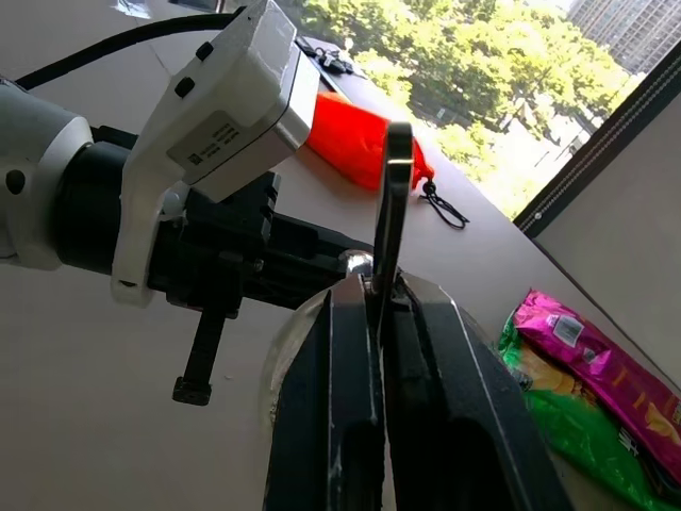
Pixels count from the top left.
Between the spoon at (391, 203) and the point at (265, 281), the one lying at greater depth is the point at (265, 281).
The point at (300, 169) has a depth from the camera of forty-three centimetres.
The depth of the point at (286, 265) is seventeen centimetres.
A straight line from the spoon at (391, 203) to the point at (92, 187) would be thirteen centimetres long.
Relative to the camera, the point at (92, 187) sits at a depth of fifteen centimetres.
